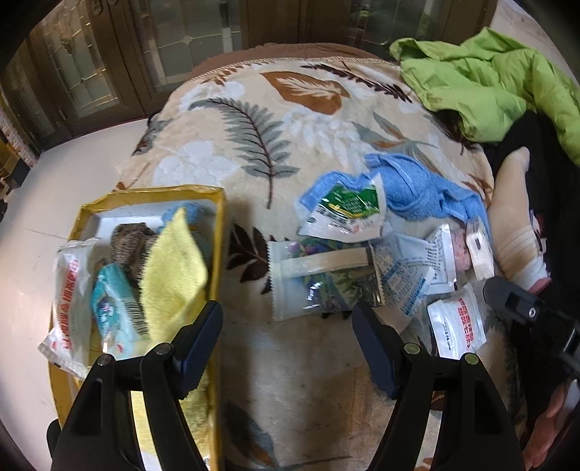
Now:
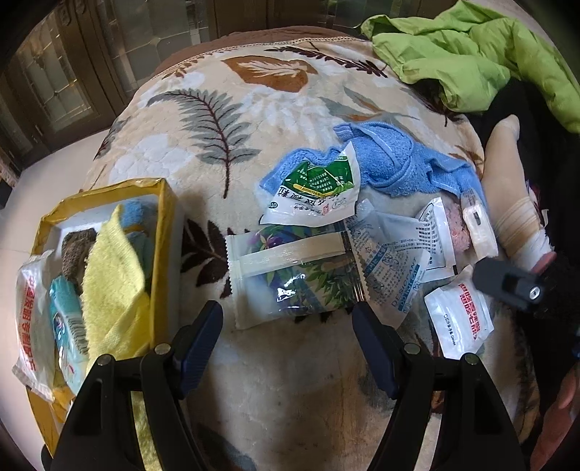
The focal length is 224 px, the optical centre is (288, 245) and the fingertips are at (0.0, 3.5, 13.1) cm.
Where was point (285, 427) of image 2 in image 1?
[306, 407]
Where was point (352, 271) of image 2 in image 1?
[372, 280]
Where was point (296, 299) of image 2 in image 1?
[326, 299]
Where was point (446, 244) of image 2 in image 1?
[449, 263]
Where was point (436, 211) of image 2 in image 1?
[443, 235]
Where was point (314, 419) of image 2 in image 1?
[330, 401]
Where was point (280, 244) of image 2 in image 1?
[316, 253]
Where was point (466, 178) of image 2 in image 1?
[473, 206]
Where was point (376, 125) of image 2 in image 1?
[401, 158]
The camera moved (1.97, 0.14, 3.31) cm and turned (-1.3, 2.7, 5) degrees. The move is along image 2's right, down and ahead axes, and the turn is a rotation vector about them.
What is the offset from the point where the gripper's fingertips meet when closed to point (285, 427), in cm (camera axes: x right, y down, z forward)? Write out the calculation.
In image 1: (306, 407)
Lens distortion: too large to triangulate
Depth by eye ≈ 11.5 cm
Right of the camera ≈ -0.2 cm
Down from the camera ≈ 12.4 cm
Offset = (right, down, depth) − fingertips = (-0.2, 12.4, 11.5) − (0.0, 3.5, 13.1) = (-0.2, 8.9, -1.6) cm
Would the fingertips close on that exact spot? no
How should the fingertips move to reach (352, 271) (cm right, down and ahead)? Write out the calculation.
In image 1: (372, 280)
Lens distortion: too large to triangulate
Depth by eye ≈ 13.2 cm
Right of the camera ≈ 4.0 cm
Down from the camera ≈ 1.6 cm
Offset = (right, down, depth) − fingertips = (4.0, 1.6, 13.2) − (0.0, 3.5, 13.1) = (4.0, -1.9, 0.1) cm
Would the fingertips close on that exact spot? maybe
